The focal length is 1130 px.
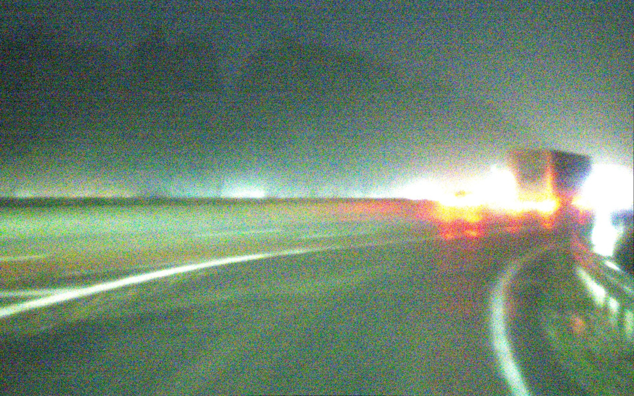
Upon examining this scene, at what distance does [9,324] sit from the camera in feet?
37.7

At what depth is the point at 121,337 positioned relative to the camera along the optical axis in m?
10.6

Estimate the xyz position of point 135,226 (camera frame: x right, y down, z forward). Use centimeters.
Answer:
(-659, 119, 4149)

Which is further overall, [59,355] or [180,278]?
[180,278]

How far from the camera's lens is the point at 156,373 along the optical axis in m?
8.80

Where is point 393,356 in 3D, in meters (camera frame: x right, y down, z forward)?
(0.72, 1.47, 10.28)

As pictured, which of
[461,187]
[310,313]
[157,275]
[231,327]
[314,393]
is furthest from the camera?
[461,187]

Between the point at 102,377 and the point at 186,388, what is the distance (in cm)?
71

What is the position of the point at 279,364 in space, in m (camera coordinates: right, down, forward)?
(-0.28, 1.37, 9.14)

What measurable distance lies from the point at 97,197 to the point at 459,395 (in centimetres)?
3511

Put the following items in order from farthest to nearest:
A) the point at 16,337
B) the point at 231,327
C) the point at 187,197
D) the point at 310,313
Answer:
the point at 187,197
the point at 310,313
the point at 231,327
the point at 16,337

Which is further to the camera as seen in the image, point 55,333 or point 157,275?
point 157,275

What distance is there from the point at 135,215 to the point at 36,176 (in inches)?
1540

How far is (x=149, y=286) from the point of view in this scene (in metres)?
16.5

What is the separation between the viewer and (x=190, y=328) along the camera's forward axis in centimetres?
1138

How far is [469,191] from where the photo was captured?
217ft

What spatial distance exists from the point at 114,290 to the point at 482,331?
19.0ft

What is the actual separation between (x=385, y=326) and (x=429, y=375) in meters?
2.93

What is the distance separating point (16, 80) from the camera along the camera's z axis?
79.8 metres

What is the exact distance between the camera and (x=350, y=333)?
11559mm

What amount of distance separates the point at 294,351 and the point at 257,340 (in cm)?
70

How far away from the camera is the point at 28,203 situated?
3884 cm

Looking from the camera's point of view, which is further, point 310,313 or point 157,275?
point 157,275
